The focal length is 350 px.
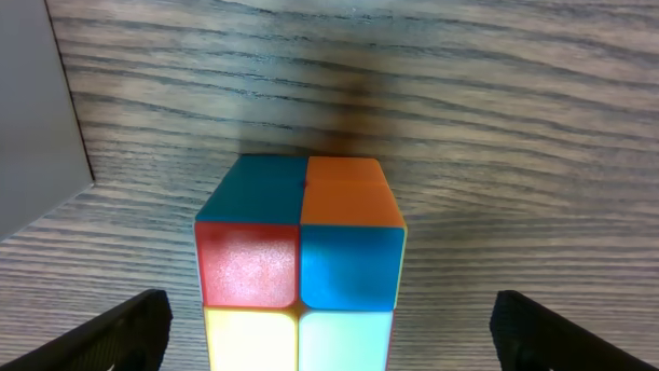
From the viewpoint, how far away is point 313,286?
8.5cm

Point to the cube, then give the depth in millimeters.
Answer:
(298, 264), 83 millimeters

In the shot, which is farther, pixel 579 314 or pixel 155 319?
pixel 579 314

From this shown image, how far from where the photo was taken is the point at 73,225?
0.135 meters

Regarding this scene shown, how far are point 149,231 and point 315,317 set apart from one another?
0.274ft

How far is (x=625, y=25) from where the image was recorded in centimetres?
11.1

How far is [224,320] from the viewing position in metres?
0.089

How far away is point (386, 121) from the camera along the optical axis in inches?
4.78

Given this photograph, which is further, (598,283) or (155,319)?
(598,283)

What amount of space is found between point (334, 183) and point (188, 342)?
0.368 ft

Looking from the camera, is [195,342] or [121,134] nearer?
[121,134]

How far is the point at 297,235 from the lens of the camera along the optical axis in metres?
0.080

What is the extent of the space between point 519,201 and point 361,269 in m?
0.083

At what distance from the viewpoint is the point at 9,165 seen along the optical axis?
9.3 cm

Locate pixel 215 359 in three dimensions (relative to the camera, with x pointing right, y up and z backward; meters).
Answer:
(-0.031, -0.047, -0.094)

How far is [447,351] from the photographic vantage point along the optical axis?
163 millimetres

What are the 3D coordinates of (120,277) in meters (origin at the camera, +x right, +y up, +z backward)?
(-0.088, -0.039, -0.145)

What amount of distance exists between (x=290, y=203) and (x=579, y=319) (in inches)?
5.89
